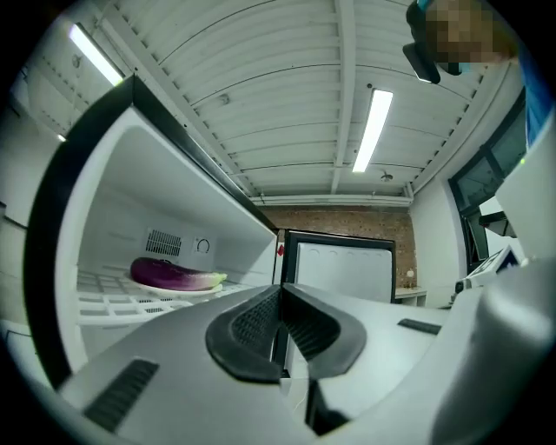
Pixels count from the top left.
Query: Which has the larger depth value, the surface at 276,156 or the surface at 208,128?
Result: the surface at 276,156
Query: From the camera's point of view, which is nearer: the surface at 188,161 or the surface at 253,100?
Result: the surface at 188,161
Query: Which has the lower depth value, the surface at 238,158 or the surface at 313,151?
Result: the surface at 313,151
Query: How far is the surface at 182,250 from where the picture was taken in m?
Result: 0.29 m
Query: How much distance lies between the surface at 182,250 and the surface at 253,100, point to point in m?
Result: 1.84 m
